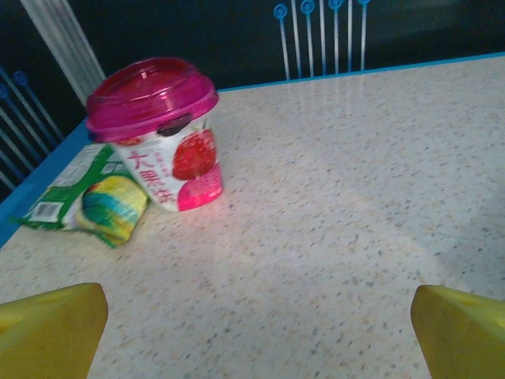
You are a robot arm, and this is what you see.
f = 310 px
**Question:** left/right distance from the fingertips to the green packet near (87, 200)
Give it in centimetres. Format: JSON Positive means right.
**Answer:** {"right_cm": -15.2}

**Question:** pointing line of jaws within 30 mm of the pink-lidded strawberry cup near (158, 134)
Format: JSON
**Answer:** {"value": false}

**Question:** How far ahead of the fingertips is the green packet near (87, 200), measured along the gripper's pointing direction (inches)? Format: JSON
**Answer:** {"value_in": 6.6}

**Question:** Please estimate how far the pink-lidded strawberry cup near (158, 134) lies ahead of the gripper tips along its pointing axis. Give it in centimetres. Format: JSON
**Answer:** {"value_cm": 13.9}

